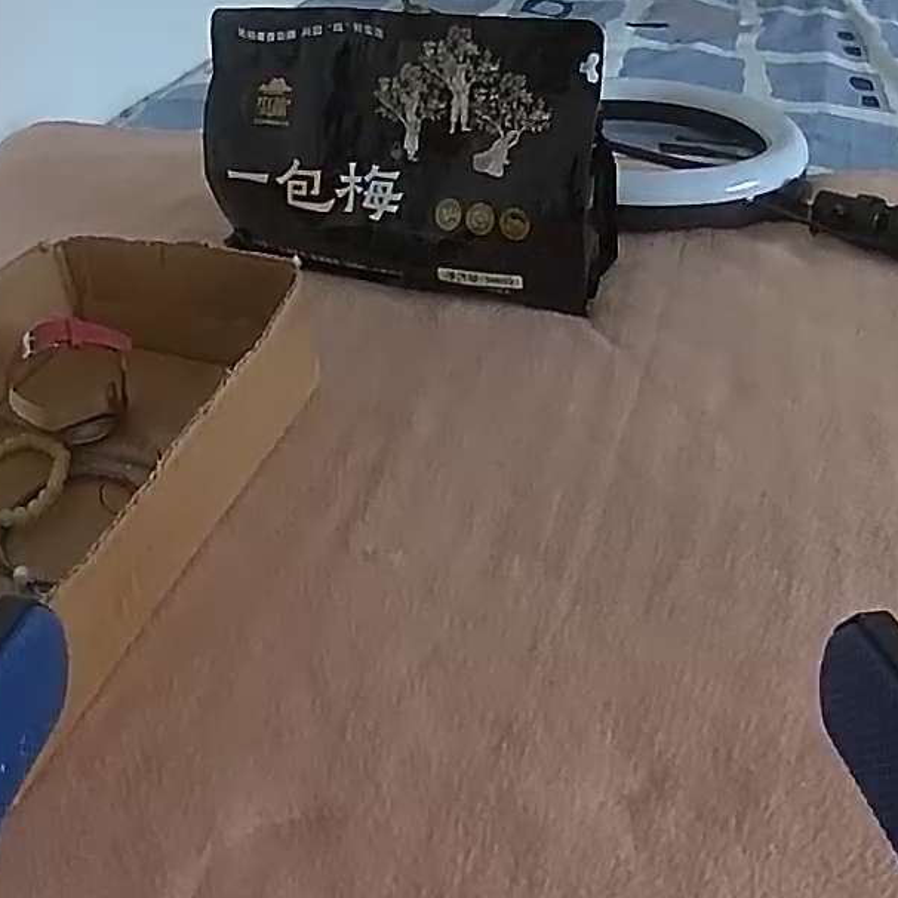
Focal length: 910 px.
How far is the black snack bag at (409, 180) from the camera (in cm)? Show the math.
Physical size ≈ 14.8 cm
Endpoints: (403, 284), (421, 12)
Size in the image = √((421 - 403)² + (284 - 12)²) = 273 px
Depth = focal length × physical size / size in the image = 910 × 14.8 / 273 = 49.3 cm
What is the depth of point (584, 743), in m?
0.27
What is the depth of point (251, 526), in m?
0.37
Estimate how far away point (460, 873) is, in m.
0.24
